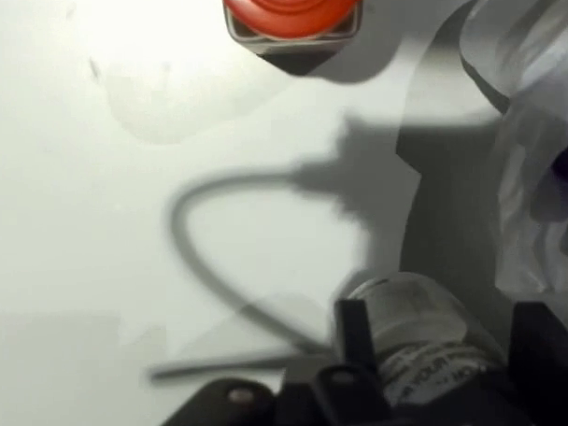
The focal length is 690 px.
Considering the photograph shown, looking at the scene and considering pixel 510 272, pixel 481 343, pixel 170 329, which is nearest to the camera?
pixel 481 343

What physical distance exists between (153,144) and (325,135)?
7.6 cm

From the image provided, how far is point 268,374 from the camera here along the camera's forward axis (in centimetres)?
32.4

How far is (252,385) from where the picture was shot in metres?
0.121

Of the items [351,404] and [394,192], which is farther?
[394,192]

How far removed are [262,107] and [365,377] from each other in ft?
0.633

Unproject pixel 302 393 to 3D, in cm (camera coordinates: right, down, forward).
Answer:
(0.3, 3.4, 12.8)

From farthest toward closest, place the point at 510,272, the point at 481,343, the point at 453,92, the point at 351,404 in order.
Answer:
the point at 453,92
the point at 510,272
the point at 481,343
the point at 351,404

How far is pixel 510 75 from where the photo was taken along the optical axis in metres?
0.246

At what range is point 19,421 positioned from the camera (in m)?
0.336

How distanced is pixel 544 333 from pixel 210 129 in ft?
0.631

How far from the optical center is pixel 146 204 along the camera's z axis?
1.022 ft

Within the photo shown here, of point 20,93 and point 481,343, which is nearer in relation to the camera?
point 481,343

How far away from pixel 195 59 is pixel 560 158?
0.157 m

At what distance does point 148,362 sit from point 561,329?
22.5 centimetres

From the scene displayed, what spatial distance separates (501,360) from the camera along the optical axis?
160 millimetres

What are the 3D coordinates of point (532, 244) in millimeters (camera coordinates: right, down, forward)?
(97, 12, 261)

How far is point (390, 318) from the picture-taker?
171mm

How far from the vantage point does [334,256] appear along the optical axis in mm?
312

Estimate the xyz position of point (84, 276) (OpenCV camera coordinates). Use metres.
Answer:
(-0.091, 0.030, 0.320)

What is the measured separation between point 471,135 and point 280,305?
4.52 inches

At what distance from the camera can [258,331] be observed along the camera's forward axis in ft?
1.050

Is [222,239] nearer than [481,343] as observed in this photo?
No
